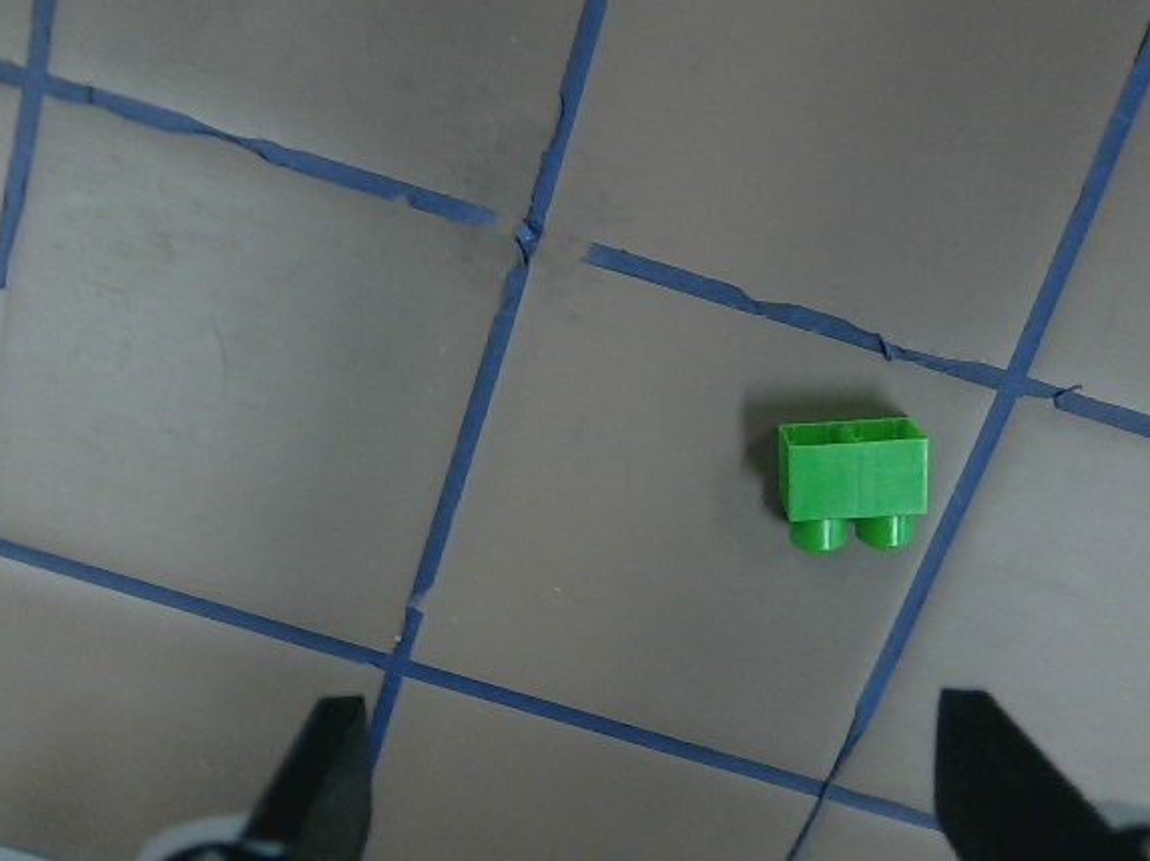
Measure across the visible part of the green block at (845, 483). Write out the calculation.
True size ≈ 6.6 cm
Endpoints: (778, 486), (929, 481)
Size in pixels = sqrt((929 - 778)^2 + (486 - 481)^2) = 151 px
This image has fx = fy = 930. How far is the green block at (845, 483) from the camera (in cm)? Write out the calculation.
Distance = focal length * true size / size in pixels = 930 * 6.6 / 151 = 40.6 cm
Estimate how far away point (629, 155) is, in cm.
42.2
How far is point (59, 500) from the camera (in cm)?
48.0
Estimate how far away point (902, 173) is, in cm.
41.8
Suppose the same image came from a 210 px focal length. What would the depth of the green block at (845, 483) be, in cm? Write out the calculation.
Distance = focal length * true size / size in pixels = 210 * 6.6 / 151 = 9.2 cm
